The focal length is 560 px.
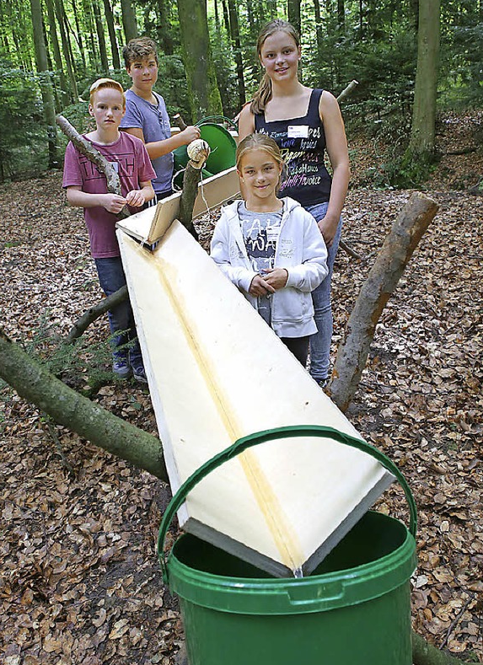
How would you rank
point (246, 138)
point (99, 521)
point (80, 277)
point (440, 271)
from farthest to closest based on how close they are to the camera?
point (80, 277), point (440, 271), point (99, 521), point (246, 138)

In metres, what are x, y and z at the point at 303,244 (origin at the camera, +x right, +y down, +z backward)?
(0.28, -0.39, -2.52)

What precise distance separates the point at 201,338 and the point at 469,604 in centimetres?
167

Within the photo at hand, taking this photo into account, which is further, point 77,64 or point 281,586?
point 77,64

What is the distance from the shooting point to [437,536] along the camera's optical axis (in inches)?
110

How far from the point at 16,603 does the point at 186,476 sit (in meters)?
2.06

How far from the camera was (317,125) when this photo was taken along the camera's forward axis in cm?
282

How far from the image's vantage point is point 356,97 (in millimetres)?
12696

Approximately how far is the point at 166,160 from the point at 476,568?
3.42m

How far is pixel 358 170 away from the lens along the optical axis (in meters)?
11.0

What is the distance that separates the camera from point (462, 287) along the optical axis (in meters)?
5.38

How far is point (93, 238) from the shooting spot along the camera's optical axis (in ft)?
11.6

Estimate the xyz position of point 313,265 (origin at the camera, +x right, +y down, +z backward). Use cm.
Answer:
(32, -29, -246)

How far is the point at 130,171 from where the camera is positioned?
362 cm

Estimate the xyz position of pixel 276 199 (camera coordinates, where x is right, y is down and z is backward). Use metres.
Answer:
(0.16, -0.61, -2.59)

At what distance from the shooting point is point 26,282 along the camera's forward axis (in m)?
6.93

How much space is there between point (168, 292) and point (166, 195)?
1856 mm

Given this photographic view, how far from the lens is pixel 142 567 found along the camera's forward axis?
2.83m

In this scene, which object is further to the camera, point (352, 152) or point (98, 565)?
point (352, 152)

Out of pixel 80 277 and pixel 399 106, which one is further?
pixel 399 106

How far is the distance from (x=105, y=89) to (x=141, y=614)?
2906 millimetres

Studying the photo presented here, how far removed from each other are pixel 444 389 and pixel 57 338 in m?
2.74

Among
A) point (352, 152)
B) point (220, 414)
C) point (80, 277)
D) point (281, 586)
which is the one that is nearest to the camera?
point (281, 586)
